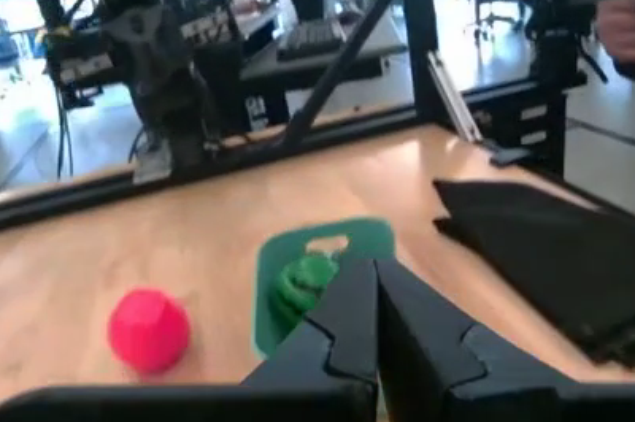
Prompt: Find the true width of the red ball seen at (148, 322). Measure in cm.
Response: 5.7 cm

Prompt: What depth does the camera see the red ball seen at (148, 322) at in cm?
Response: 35.2 cm

